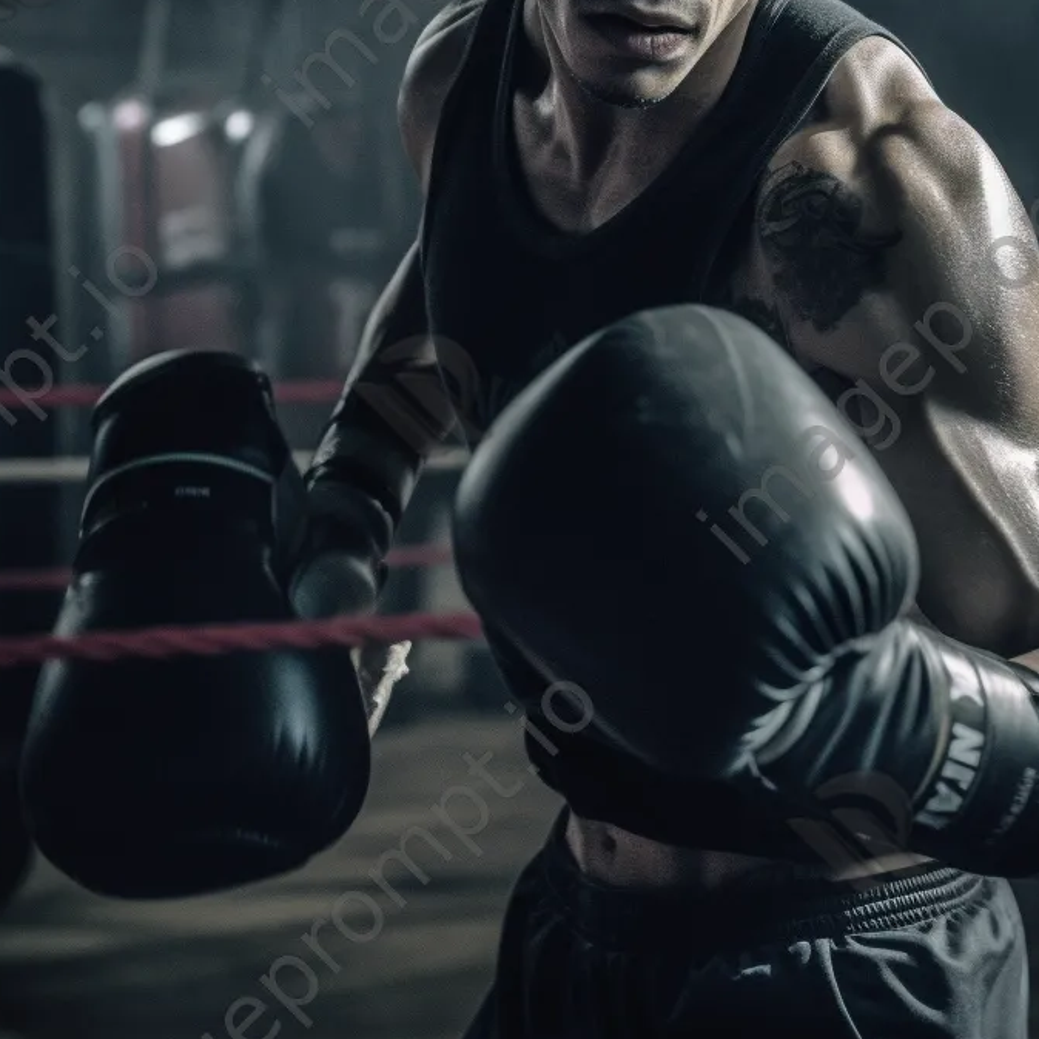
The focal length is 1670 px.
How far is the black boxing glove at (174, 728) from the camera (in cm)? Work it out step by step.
Edge pixels: (197, 352), (194, 896)
Real size ~ 37.5 cm
Apparent size = sqrt((197 - 194)**2 + (896 - 352)**2) = 544 px
Distance = focal length * real size / apparent size = 1670 * 37.5 / 544 = 115.1 cm
